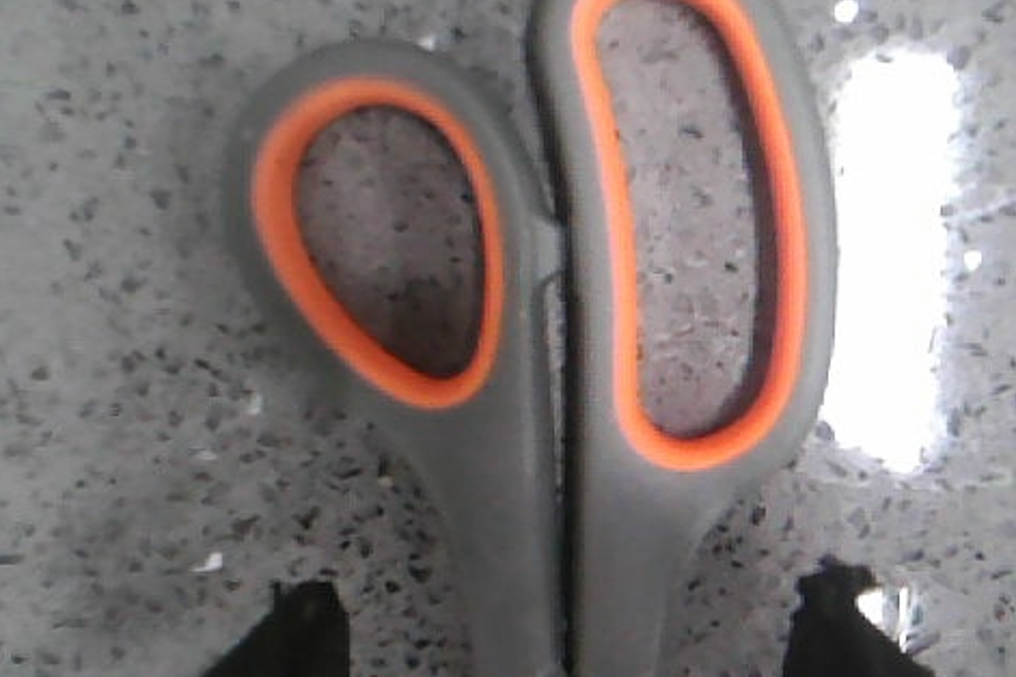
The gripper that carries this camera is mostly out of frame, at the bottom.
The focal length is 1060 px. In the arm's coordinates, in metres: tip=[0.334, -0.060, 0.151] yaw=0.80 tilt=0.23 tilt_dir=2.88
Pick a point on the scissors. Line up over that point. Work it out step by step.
Scissors: pixel (570, 583)
Spot straight below the gripper: (584, 579)
Error right in the picture ≈ -0.002 m
Error up in the picture ≈ -0.002 m
Picture right, in the arm's axes = (cos(yaw), sin(yaw)) = (cos(0.80), sin(0.80)) = (0.697, 0.717)
Picture up, in the arm's axes = (-sin(yaw), cos(yaw)) = (-0.717, 0.697)
Move = error right × picture right + error up × picture up = -0.002 × (0.697, 0.717) + (-0.002) × (-0.717, 0.697) = (0.000, -0.003) m
Target = tip + move = (0.334, -0.060) + (0.000, -0.003) = (0.334, -0.063) m
Distance to move = √(0.000² + (-0.003)²) = 0.003 m
Already lined up (within 0.02 m)? 0.003 < 0.02, so yes
